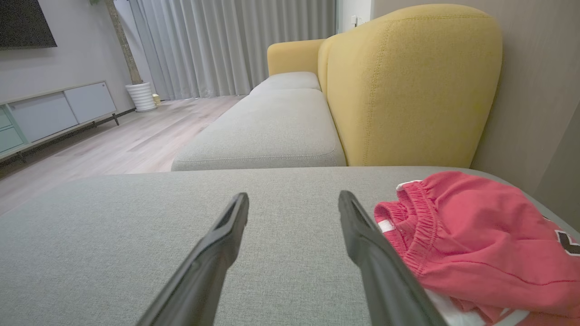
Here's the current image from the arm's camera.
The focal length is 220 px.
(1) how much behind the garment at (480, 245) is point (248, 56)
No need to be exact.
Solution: Looks like 3.3 meters.
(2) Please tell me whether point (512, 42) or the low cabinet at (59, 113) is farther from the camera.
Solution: The more distant is the low cabinet at (59, 113).
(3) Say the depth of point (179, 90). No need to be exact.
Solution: 3.8 meters or so.
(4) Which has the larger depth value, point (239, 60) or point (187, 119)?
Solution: Point (239, 60) is more distant.
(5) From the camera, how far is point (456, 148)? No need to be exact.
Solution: 0.5 meters or so.
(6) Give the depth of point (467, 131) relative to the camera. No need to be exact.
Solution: Estimated at 0.5 meters.
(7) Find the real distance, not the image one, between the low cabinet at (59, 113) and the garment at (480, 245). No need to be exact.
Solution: Roughly 2.9 meters.
